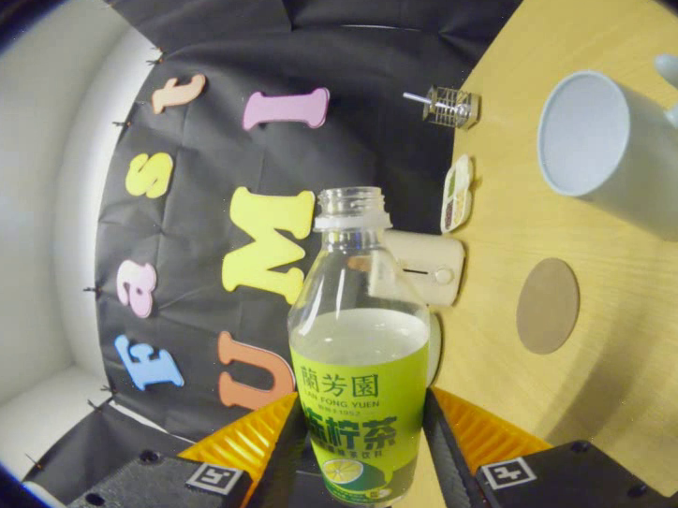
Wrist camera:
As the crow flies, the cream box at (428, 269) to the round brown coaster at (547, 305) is 0.247 m.
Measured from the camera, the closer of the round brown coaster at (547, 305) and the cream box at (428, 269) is the round brown coaster.
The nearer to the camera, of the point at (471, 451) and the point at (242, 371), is the point at (471, 451).
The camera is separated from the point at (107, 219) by 0.976 m.
